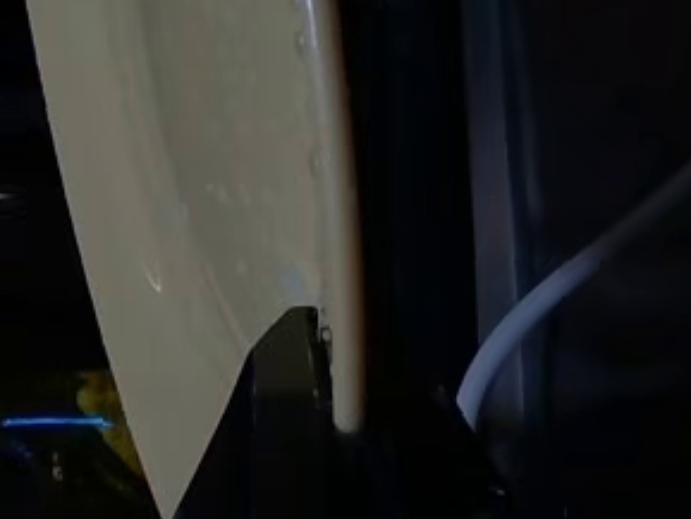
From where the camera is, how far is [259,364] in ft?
0.290

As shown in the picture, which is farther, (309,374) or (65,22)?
(65,22)

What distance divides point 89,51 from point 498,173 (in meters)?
0.239

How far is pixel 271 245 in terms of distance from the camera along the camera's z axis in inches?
5.97

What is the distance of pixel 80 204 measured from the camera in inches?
9.25

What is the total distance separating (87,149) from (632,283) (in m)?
0.246

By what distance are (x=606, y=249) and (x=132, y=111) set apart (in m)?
0.240

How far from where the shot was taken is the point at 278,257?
14.8cm

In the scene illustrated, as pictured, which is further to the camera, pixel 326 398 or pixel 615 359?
pixel 615 359

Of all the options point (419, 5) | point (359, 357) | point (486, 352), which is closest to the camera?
point (359, 357)

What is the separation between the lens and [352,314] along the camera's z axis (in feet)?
0.258

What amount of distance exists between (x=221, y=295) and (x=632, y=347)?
0.828 ft

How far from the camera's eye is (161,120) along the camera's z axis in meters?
0.198

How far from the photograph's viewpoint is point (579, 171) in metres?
0.408

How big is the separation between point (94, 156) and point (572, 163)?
0.239 meters

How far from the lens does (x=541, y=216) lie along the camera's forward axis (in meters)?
0.403

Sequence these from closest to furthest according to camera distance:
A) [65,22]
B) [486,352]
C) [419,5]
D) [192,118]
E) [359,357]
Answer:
[359,357] < [192,118] < [65,22] < [486,352] < [419,5]

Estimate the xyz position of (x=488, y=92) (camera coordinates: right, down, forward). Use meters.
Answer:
(0.064, -0.076, 0.436)

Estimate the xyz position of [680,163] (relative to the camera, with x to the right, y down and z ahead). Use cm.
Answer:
(13.8, -4.0, 40.8)

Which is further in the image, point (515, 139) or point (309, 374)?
point (515, 139)

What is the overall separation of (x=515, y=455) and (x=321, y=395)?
30.6cm

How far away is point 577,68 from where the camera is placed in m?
0.421

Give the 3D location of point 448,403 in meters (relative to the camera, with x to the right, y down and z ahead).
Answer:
(0.009, 0.012, 0.084)
